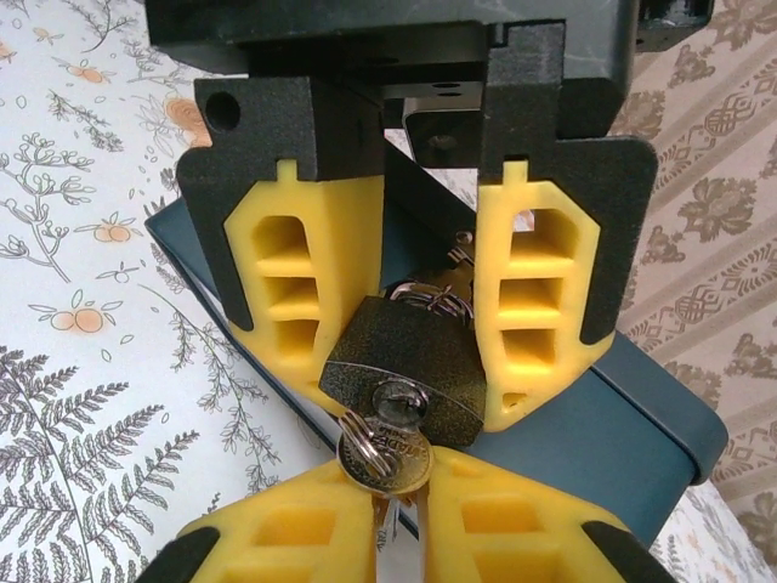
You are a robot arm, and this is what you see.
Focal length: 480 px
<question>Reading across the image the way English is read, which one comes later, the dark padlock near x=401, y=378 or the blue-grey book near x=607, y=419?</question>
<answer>the blue-grey book</answer>
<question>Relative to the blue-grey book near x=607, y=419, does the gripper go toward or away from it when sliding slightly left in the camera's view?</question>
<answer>away from</answer>
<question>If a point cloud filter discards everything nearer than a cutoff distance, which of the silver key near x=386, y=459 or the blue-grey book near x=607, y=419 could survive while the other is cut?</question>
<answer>the blue-grey book</answer>
